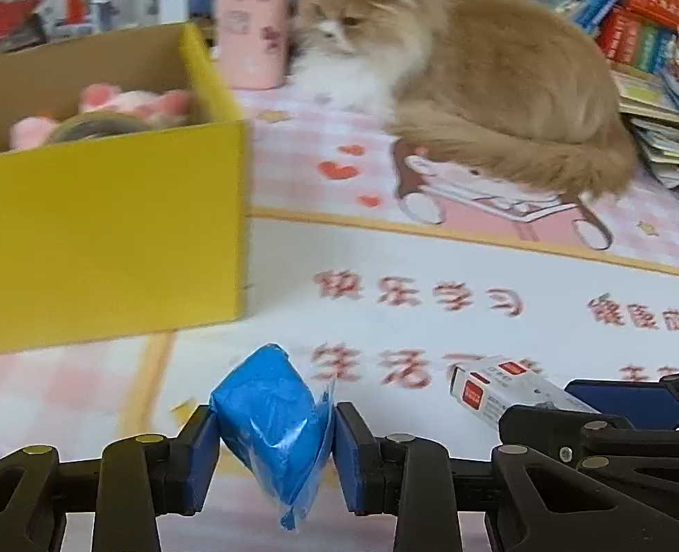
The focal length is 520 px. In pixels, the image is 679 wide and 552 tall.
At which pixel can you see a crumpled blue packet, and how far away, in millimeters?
(271, 423), 134 millimeters

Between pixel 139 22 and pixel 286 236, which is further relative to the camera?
pixel 139 22

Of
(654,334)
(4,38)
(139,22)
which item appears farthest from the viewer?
(139,22)

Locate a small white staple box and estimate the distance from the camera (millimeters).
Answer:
(506, 392), 195 millimeters

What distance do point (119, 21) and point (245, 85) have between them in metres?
0.36

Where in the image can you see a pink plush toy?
(133, 102)

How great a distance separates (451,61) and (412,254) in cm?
26.8

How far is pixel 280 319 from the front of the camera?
28.8 centimetres

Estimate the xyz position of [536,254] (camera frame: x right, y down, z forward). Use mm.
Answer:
(155, -17, 383)

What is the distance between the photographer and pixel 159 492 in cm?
9.1

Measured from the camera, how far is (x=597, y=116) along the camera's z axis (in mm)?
481

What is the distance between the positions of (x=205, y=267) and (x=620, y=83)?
0.61 metres

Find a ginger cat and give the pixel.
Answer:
[471,85]

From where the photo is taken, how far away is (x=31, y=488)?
0.231 ft

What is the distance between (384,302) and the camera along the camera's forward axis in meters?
0.31

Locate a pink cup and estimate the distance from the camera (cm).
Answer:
(252, 19), 51.3 cm

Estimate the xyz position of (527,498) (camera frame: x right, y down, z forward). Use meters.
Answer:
(0.032, 0.036, 0.076)

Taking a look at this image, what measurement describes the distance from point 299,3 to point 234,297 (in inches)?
16.21

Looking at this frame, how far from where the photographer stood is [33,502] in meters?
0.07

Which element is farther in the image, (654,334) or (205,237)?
(654,334)

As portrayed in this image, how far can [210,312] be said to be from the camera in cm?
26.9

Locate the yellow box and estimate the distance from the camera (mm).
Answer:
(23,243), 199 mm

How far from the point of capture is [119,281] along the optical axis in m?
0.23
